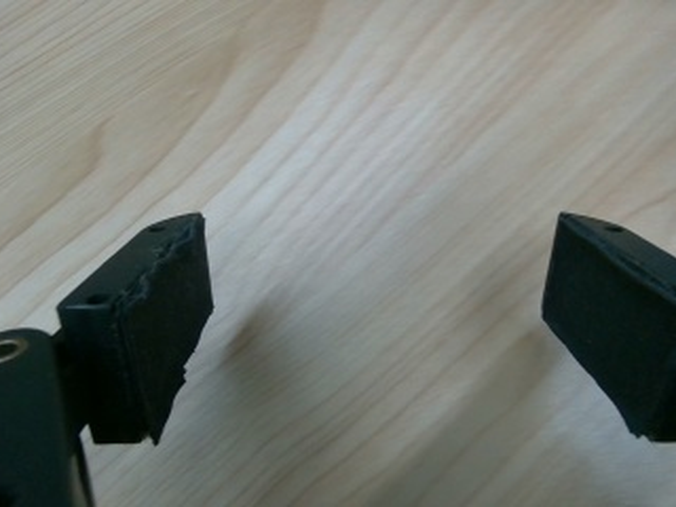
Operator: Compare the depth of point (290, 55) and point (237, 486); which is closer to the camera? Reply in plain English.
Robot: Point (237, 486) is nearer.
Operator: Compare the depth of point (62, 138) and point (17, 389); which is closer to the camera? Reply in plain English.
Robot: Point (17, 389) is nearer.
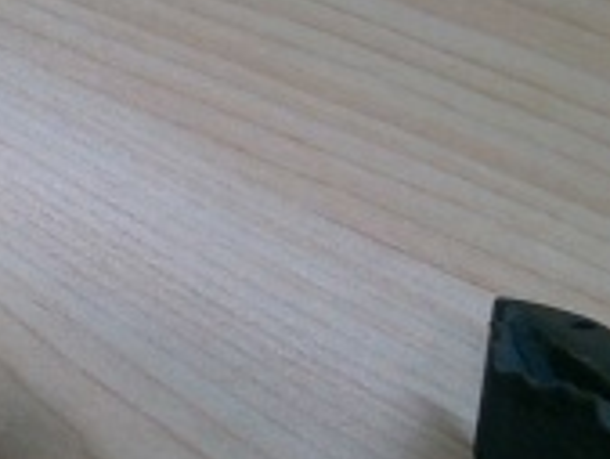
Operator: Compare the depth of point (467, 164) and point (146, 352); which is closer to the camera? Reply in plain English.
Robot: Point (146, 352) is nearer.
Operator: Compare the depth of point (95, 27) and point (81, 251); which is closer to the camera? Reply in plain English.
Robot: Point (81, 251) is nearer.
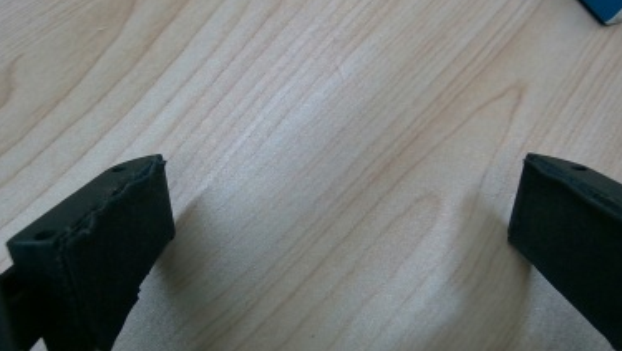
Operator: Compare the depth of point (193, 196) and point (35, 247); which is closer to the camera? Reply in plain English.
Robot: Point (35, 247) is nearer.
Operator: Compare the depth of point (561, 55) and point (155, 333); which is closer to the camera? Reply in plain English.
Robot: Point (155, 333) is nearer.
